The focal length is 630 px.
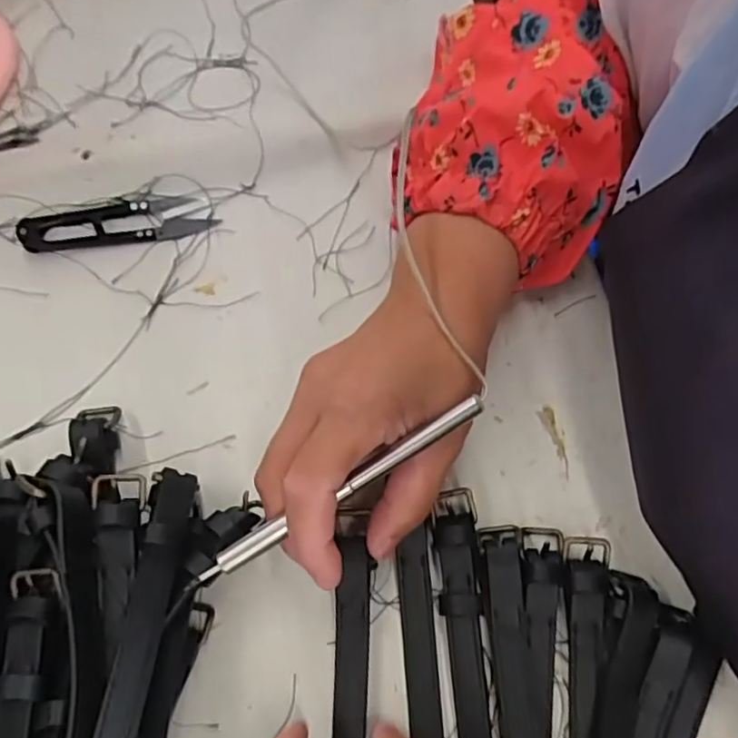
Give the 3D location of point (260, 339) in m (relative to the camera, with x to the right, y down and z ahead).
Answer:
(-0.056, -0.011, 0.347)

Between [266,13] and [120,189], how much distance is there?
5.33 inches

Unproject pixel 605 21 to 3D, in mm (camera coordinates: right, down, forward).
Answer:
(109, -153, 316)

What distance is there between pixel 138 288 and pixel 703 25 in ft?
0.909

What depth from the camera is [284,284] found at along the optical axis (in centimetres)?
35.6

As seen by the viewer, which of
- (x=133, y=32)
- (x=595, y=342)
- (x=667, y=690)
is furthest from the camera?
(x=133, y=32)

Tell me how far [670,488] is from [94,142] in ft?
1.127

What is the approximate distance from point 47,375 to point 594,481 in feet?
0.927

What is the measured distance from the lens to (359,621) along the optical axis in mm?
274

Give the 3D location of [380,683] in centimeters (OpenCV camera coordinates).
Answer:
(0.6, 14.8, 27.4)

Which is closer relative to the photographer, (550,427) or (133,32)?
(550,427)

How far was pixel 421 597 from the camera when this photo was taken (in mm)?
287

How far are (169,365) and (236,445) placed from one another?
0.057m

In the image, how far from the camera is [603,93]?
0.997ft

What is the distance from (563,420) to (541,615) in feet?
0.330

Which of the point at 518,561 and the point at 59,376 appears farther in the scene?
the point at 59,376

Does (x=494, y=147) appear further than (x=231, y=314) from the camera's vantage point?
No

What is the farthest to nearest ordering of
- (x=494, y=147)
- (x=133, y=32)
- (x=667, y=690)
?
(x=133, y=32)
(x=494, y=147)
(x=667, y=690)

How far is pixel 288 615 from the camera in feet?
0.935

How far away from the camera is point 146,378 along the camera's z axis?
338 mm

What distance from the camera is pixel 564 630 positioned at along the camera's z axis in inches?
10.75

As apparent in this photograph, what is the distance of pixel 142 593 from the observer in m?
0.258

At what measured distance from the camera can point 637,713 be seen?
252mm
